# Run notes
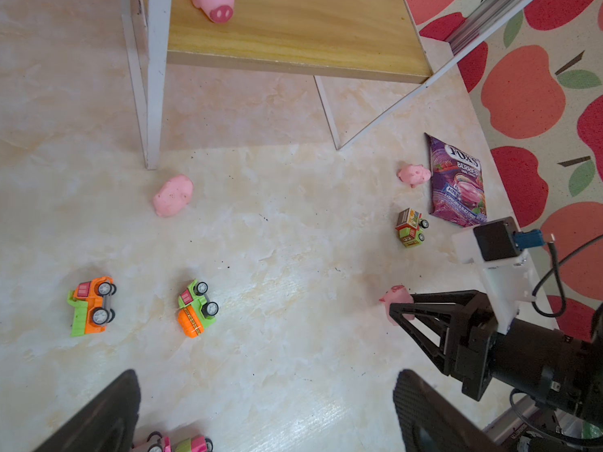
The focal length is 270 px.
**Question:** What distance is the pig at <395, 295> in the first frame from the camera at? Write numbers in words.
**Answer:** thirty-six centimetres

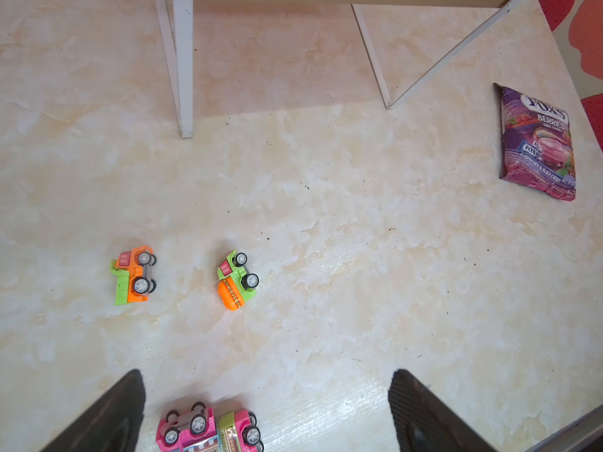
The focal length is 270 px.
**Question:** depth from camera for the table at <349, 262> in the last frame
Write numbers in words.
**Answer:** thirty-three centimetres

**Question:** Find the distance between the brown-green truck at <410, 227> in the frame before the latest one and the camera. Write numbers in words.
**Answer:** forty-five centimetres

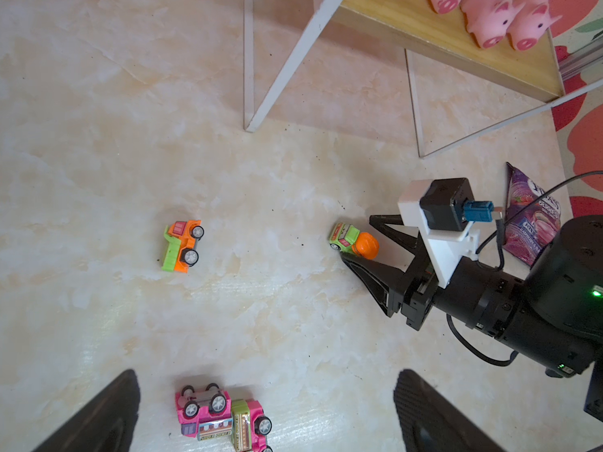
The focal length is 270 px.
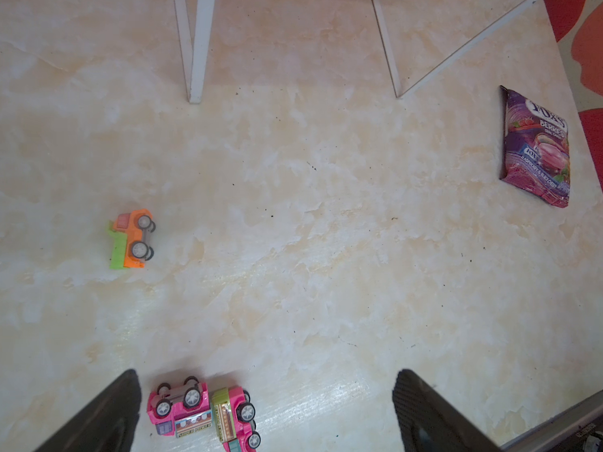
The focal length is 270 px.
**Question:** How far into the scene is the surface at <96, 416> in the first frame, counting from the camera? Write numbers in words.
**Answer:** seven centimetres

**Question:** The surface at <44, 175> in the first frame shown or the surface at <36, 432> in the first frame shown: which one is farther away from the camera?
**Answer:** the surface at <44, 175> in the first frame shown

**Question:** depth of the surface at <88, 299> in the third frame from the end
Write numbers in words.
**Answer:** twenty-three centimetres

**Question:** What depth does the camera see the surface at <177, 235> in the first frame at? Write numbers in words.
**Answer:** thirty centimetres

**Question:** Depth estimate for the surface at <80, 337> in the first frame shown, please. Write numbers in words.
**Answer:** twenty-three centimetres

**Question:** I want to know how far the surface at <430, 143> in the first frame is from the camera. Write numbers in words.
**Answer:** fifty-seven centimetres

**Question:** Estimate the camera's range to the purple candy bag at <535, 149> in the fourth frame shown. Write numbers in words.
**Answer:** forty-six centimetres

